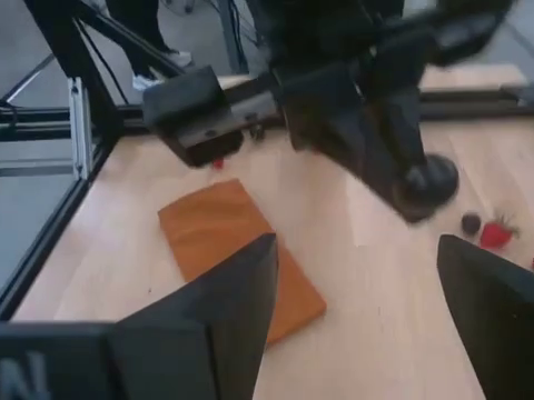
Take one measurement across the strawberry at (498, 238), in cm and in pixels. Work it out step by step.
True span ≈ 3.1 cm
Endpoints: (483, 230), (508, 243)
Apparent span = √((508 - 483)² + (243 - 230)²) = 28 px
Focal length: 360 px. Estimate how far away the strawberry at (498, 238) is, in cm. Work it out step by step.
Distance from the camera = focal length × true span / apparent span = 360 × 3.1 / 28 = 39.9 cm
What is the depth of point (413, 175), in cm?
14.9
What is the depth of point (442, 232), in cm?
44.6
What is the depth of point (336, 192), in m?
0.50
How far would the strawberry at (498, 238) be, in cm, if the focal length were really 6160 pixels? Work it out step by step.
Distance from the camera = focal length × true span / apparent span = 6160 × 3.1 / 28 = 682.0 cm
